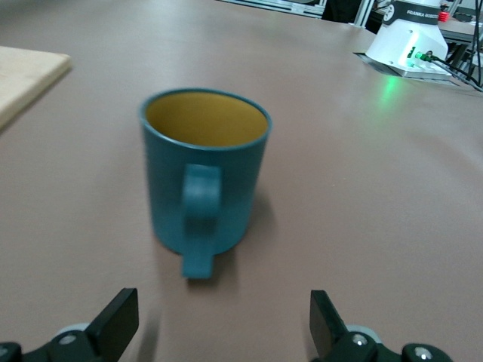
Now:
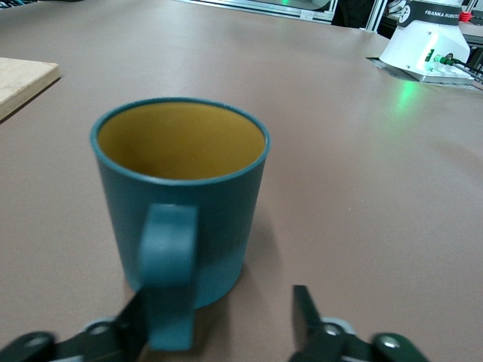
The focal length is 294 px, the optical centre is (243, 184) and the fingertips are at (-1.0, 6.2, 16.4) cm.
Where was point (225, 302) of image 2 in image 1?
[233, 252]
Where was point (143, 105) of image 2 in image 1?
[172, 91]
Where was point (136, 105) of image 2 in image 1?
[169, 93]
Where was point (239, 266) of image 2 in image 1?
[245, 224]
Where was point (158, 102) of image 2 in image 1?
[183, 90]
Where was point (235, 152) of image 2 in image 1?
[243, 130]
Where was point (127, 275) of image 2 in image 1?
[156, 230]
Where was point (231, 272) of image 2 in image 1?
[239, 226]
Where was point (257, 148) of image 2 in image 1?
[261, 128]
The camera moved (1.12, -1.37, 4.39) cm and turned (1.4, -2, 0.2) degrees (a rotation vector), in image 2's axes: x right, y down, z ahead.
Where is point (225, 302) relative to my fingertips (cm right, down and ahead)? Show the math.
In image 1: (233, 252)
Lens distortion: small
With the camera's turn undone = (233, 252) rotated by (-1.4, 2, -0.2) degrees = (243, 260)
Shift in y = 260 - 302 = -42 px
Pixels from centre = 260 - 184 = 76 px
Depth = (focal length * move down - pixels from centre * move ahead) / shift = (294 * (-1.37) - 76 * 4.39) / (-42) = (-402.78 - 333.64) / (-42) = -736.42 / (-42) = 17.5 cm
Right of the camera = (x - centre x) * depth / focal length = (225 - 243) * 17.5 / 294 = -1.1 cm
Down from the camera = (y - centre y) * depth / focal length = (302 - 184) * 17.5 / 294 = 7.0 cm
Offset = (right, down, depth) - fingertips = (-1.1, 7.0, 17.5) - (-1.0, 6.2, 16.4) = (-0.1, 0.8, 1.1) cm
Between the fingers? maybe
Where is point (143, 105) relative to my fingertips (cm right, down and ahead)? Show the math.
In image 1: (172, 91)
Lens distortion: small
With the camera's turn undone = (172, 91) rotated by (-1.4, 2, -0.2) degrees = (183, 100)
Shift in x = 183 - 143 = 40 px
Pixels from centre = 183 - 243 = -60 px
Depth = (focal length * move right - pixels from centre * move ahead) / shift = (294 * 1.12 - (-60) * 4.39) / 40 = (329.28 - (-263.4)) / 40 = 592.68 / 40 = 14.8 cm
Right of the camera = (x - centre x) * depth / focal length = (143 - 243) * 14.8 / 294 = -5.0 cm
Down from the camera = (y - centre y) * depth / focal length = (105 - 184) * 14.8 / 294 = -4.0 cm
Offset = (right, down, depth) - fingertips = (-5.0, -4.0, 14.8) - (-1.0, 6.2, 16.4) = (-4.0, -10.2, -1.6) cm
Between the fingers? no
